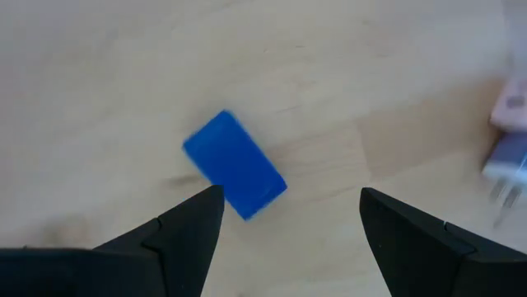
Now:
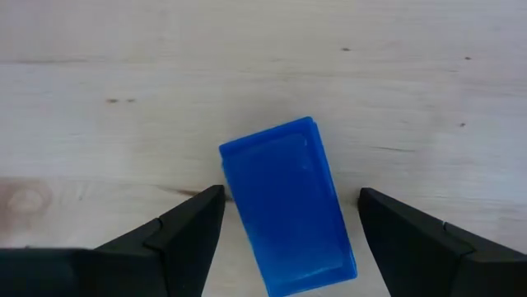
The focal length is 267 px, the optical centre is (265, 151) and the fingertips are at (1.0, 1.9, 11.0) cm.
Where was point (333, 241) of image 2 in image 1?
[269, 174]
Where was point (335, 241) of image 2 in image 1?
[270, 174]
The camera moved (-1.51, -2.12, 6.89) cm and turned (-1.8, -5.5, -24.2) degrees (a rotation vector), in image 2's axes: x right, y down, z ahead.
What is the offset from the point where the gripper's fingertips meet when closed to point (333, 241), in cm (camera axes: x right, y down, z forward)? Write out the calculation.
Match in image 1: (269, 174)
Lens distortion: small
Corrected for the turn = (269, 174) rotated by (1.8, 5.5, 24.2) degrees = (286, 171)
Disparity in y = 171 - 241 = -70 px
Pixels from centre = 171 - 151 = 20 px
Depth = (focal length * move down - pixels from centre * move ahead) / disparity = (267 * (-2.12) - 20 * 6.89) / (-70) = (-566.04 - 137.8) / (-70) = -703.84 / (-70) = 10.1 cm
Right of the camera = (x - centre x) * depth / focal length = (333 - 265) * 10.1 / 267 = 2.6 cm
Down from the camera = (y - centre y) * depth / focal length = (241 - 151) * 10.1 / 267 = 3.4 cm
Offset = (right, down, depth) - fingertips = (2.6, 3.4, 10.1) - (1.0, 1.9, 11.0) = (1.6, 1.5, -0.9) cm
Would the fingertips close on that exact spot? maybe
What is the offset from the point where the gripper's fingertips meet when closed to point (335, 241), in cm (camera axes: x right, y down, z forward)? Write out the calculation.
Match in image 1: (270, 174)
Lens distortion: small
Corrected for the turn = (270, 174) rotated by (1.8, 5.5, 24.2) degrees = (287, 171)
Disparity in y = 171 - 241 = -70 px
Pixels from centre = 171 - 151 = 20 px
Depth = (focal length * move down - pixels from centre * move ahead) / disparity = (267 * (-2.12) - 20 * 6.89) / (-70) = (-566.04 - 137.8) / (-70) = -703.84 / (-70) = 10.1 cm
Right of the camera = (x - centre x) * depth / focal length = (335 - 265) * 10.1 / 267 = 2.6 cm
Down from the camera = (y - centre y) * depth / focal length = (241 - 151) * 10.1 / 267 = 3.4 cm
Offset = (right, down, depth) - fingertips = (2.6, 3.4, 10.1) - (1.0, 1.9, 11.0) = (1.6, 1.5, -0.9) cm
Would the fingertips close on that exact spot? maybe
